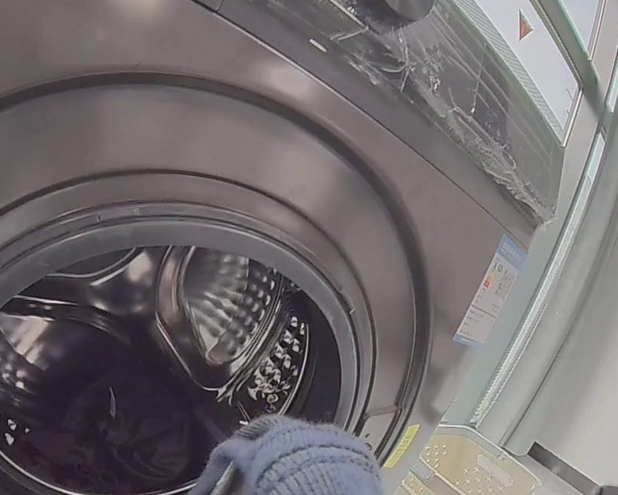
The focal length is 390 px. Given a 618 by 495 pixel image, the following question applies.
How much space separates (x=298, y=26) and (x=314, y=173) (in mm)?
86

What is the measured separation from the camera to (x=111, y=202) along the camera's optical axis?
187 millimetres

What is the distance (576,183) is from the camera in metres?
1.943

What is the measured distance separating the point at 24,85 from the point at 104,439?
14.59 inches

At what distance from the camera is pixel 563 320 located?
1.821m

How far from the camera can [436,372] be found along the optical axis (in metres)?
0.362

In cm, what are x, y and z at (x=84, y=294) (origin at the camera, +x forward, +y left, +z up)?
(44.8, 28.1, -5.9)

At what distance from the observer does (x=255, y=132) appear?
216 mm

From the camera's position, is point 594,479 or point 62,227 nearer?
point 62,227

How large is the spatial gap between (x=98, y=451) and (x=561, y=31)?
220.9 centimetres

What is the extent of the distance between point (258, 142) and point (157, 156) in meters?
0.057

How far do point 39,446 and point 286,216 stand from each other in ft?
1.279

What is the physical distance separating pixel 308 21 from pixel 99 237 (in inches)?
6.30

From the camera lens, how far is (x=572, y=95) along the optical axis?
1.935m

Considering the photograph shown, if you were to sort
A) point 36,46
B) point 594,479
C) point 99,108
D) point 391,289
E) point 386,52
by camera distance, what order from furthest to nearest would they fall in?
point 594,479 → point 391,289 → point 386,52 → point 99,108 → point 36,46

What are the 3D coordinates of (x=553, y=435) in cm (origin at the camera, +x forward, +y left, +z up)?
(191.7, -139.1, -104.3)

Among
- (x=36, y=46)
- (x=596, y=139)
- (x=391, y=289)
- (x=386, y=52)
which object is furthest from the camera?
(x=596, y=139)

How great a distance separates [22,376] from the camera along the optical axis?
17.05 inches

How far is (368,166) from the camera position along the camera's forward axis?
253 millimetres

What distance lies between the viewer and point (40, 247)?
17.0cm

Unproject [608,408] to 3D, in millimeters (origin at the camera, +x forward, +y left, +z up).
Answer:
(1749, -1614, -846)

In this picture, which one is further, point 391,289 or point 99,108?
point 391,289

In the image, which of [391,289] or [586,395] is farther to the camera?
[586,395]
